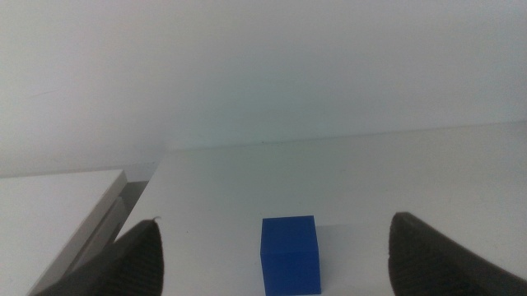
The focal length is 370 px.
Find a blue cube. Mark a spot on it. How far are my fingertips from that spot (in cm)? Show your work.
Where the fingertips would meet: pixel (275, 245), depth: about 11.9 cm
Blue cube: pixel (290, 254), depth: about 31.0 cm
Forward = object depth - fingertip depth = 31.0 - 11.9 = 19.1 cm
Right of the fingertips: about 1.9 cm
Down from the fingertips: about 5.7 cm
Straight-line distance = sqrt(forward^2 + right^2 + down^2) = sqrt(19.1^2 + 1.9^2 + 5.7^2) = 20.0 cm
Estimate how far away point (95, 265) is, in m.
0.09
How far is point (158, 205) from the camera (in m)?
0.50
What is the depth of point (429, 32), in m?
0.55
